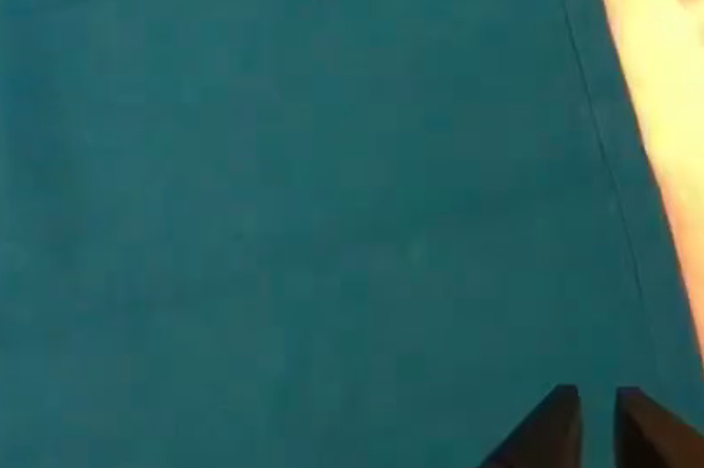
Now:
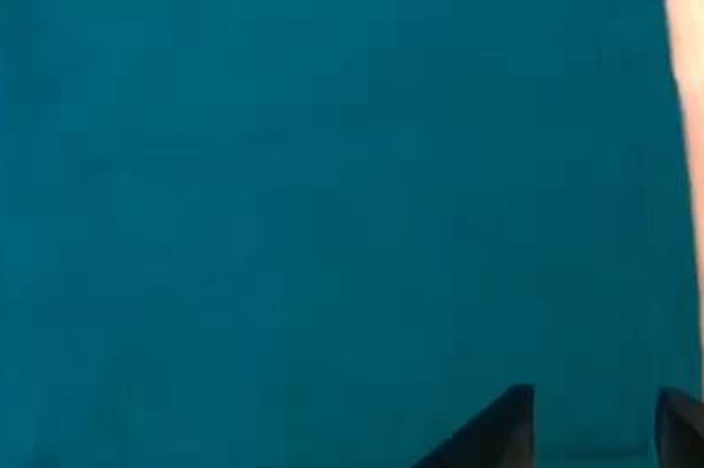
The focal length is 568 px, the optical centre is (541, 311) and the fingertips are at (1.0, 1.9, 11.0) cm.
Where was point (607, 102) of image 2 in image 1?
[591, 187]
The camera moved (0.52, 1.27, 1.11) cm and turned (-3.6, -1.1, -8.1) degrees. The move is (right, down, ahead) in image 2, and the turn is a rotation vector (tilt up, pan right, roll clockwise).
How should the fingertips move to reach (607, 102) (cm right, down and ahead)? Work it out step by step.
Same point in image 1: (591, 187)
Lens distortion: small
Without the rotation = (591, 187) rotated by (3.6, 1.1, 8.1) degrees = (623, 158)
Parallax in y = 158 - 102 = 56 px
Pixels from centre = 158 - 311 = -153 px
Depth = (focal length × move down - pixels from centre × move ahead) / parallax = (568 × 1.27 - (-153) × 1.11) / 56 = (721.36 - (-169.83)) / 56 = 891.19 / 56 = 15.9 cm
Right of the camera = (x - centre x) × depth / focal length = (607 - 541) × 15.9 / 568 = 1.8 cm
Down from the camera = (y - centre y) × depth / focal length = (102 - 311) × 15.9 / 568 = -5.9 cm
Offset = (right, down, depth) - fingertips = (1.8, -5.9, 15.9) - (1.0, 1.9, 11.0) = (0.8, -7.8, 4.9) cm
Is that point where the fingertips would close? no
